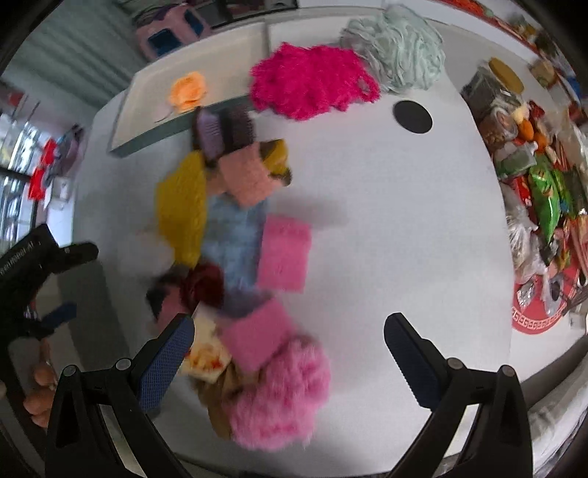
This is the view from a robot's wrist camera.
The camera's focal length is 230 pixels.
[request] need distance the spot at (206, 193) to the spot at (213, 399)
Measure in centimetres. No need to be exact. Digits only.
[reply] 22
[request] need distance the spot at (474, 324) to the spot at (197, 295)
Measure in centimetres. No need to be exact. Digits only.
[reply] 31
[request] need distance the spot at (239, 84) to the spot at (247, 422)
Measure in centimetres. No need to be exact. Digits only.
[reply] 41
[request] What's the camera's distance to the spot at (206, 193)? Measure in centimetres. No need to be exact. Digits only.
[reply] 21
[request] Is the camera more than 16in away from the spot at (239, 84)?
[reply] No
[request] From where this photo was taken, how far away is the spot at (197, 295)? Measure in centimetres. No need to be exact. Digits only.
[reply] 21
